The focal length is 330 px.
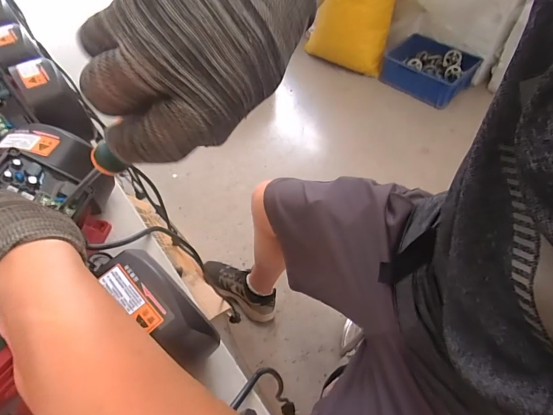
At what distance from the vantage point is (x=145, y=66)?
147 millimetres

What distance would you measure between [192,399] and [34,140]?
34.8cm

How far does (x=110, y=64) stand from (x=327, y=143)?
138.8 cm

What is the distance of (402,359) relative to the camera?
1.455ft

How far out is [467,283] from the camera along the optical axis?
0.28 metres

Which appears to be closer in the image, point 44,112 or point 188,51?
point 188,51

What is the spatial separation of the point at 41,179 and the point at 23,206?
4.55 inches

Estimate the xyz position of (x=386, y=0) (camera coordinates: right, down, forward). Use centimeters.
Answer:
(48.6, -91.8, 144.4)

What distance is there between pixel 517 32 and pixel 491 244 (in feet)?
4.95

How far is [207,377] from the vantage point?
0.33 meters

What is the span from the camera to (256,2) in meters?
0.17

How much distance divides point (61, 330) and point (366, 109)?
1538 mm

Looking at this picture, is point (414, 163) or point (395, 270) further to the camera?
point (414, 163)

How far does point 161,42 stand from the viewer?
0.15 m

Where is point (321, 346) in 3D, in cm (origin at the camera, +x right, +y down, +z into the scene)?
(14.2, 44.2, 103.7)

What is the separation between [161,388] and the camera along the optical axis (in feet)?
0.51

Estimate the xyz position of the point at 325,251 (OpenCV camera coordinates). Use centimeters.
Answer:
(8.8, 8.0, 58.7)

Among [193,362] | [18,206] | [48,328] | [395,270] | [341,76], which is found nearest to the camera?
[48,328]

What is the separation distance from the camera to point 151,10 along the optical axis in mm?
148

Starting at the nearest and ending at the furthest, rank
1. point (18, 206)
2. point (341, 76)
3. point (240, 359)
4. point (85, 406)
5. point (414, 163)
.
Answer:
point (85, 406) → point (18, 206) → point (240, 359) → point (414, 163) → point (341, 76)

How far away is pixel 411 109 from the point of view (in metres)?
1.52

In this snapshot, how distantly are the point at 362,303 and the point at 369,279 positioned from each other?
4.4cm
